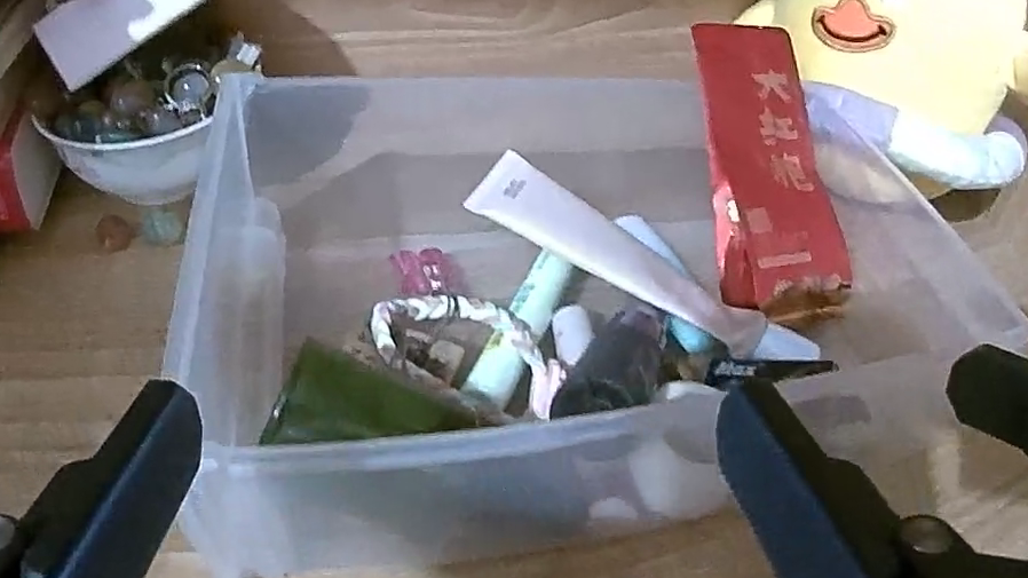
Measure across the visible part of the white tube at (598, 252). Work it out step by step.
Real size: about 11.7 cm
Edge pixels: (485, 177), (747, 352)
Size in the image = sqrt((747 - 485)^2 + (352 - 177)^2) = 315 px
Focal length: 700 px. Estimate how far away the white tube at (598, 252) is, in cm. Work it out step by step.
Depth = focal length * real size / size in the image = 700 * 11.7 / 315 = 26.0 cm
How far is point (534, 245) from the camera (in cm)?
30.2
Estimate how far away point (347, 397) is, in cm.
17.6
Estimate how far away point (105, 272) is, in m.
0.270
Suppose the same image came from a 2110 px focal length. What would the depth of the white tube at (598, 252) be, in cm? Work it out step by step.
Depth = focal length * real size / size in the image = 2110 * 11.7 / 315 = 78.4 cm
